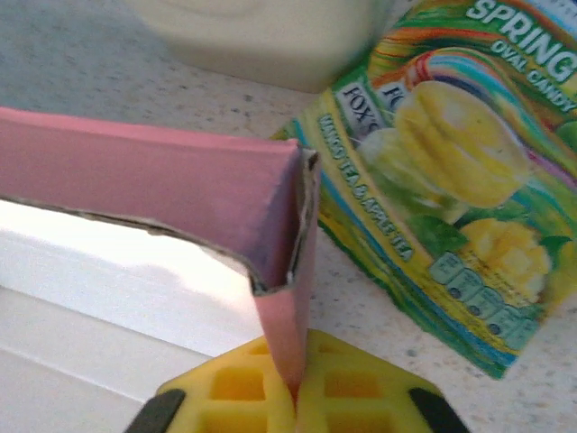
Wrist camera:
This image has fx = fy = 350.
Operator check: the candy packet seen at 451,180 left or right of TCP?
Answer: Right.
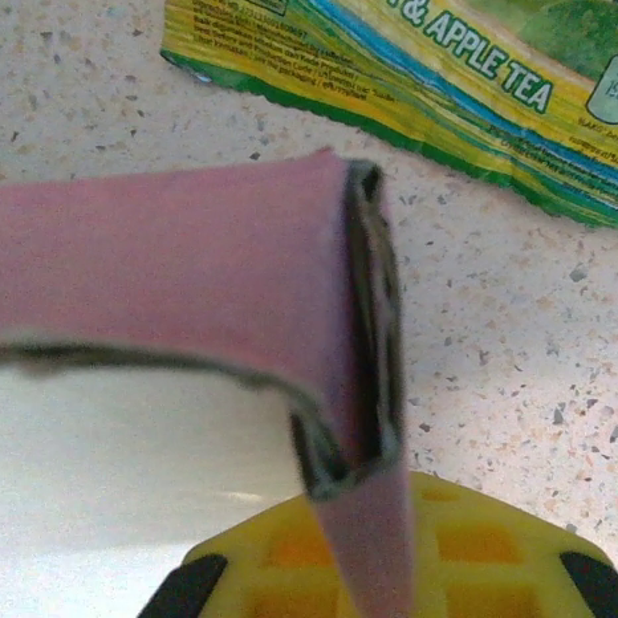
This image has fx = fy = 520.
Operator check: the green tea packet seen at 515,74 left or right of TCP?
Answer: Right.
